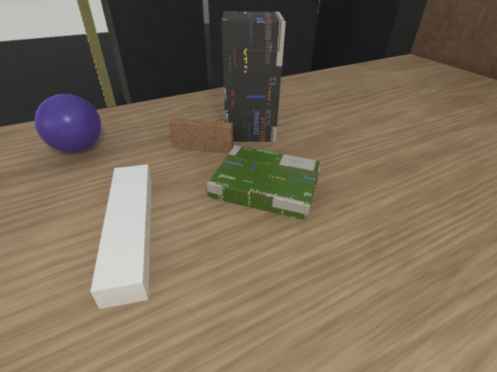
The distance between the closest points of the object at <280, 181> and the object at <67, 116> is 131 millimeters.
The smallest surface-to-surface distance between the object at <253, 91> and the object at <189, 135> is 13 millimeters.
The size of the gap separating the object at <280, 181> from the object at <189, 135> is 10 millimeters.
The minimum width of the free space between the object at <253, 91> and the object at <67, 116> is 124 millimeters.
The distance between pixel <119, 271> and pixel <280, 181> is 137 millimeters.
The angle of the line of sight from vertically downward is 52°.
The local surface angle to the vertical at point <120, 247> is 90°.
